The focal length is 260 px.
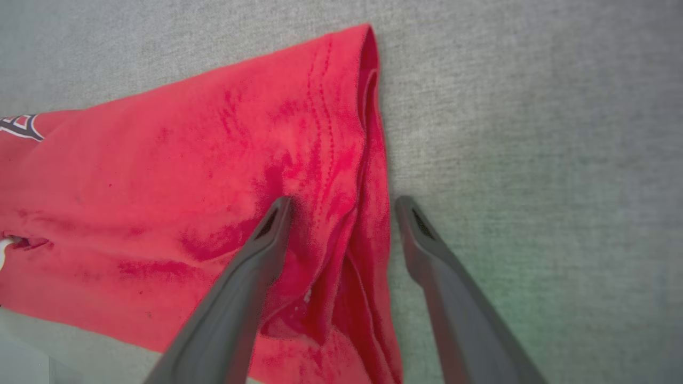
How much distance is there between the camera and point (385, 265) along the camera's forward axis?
9.9cm

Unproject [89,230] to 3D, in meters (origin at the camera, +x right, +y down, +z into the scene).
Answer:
(-0.150, 0.025, 0.151)

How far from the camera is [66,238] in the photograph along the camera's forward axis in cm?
15.7

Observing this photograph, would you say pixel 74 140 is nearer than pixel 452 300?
No

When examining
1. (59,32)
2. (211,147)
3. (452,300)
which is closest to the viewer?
(452,300)

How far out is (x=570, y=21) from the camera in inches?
3.15

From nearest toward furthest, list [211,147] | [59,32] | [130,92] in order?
[211,147]
[130,92]
[59,32]

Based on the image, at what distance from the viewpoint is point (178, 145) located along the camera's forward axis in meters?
0.125

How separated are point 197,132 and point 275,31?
0.058 metres

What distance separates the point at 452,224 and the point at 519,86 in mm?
51

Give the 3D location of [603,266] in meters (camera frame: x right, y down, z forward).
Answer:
(0.083, 0.025, 0.078)

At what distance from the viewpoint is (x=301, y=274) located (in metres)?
0.106

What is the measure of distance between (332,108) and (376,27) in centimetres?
3.6

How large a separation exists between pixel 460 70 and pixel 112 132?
0.571 ft

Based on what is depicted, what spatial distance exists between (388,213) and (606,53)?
86 mm

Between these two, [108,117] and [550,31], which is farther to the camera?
[108,117]

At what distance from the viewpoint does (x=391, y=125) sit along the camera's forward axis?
98 millimetres

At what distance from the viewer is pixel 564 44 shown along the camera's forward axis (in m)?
0.080

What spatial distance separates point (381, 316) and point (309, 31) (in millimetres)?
119

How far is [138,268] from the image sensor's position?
0.144 m

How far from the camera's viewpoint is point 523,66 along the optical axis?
8.4 centimetres

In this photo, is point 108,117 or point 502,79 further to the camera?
point 108,117

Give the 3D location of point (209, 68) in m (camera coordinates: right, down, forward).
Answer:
(-0.064, -0.059, 0.126)
